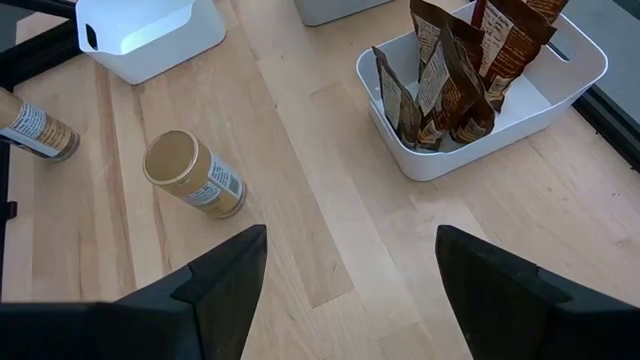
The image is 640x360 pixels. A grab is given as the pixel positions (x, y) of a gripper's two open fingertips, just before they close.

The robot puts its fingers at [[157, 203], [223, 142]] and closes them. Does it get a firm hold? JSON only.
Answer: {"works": true}

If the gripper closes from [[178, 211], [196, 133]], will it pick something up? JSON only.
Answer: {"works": true}

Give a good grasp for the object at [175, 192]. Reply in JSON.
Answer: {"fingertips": [[162, 201], [213, 139]]}

